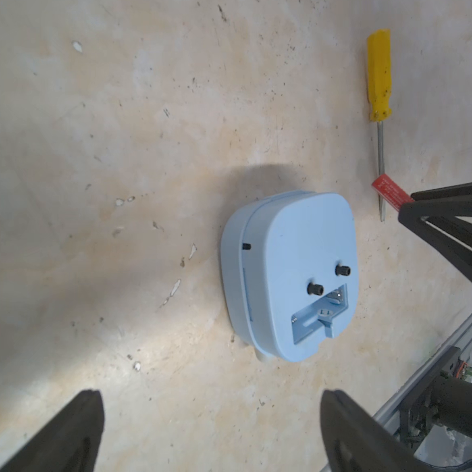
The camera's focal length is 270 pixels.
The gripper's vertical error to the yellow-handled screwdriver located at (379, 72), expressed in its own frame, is 10.6 cm up.
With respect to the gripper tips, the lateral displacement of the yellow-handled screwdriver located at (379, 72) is 15.4 cm right.
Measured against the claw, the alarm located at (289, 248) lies right.
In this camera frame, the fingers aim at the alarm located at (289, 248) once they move up.
